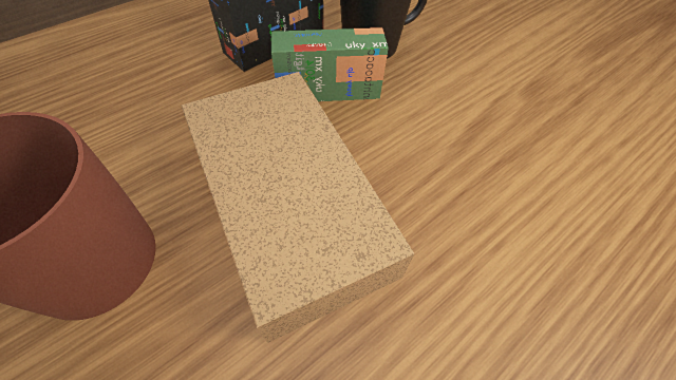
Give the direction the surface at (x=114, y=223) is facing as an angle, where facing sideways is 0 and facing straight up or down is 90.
2°
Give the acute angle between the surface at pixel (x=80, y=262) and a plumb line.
2°
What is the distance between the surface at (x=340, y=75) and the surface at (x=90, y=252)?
25.3 centimetres
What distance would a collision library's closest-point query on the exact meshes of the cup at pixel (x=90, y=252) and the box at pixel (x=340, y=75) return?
16.7 centimetres
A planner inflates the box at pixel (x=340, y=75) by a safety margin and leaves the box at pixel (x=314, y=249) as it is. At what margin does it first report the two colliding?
0.9 centimetres
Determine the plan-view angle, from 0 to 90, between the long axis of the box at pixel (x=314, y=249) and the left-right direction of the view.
64°
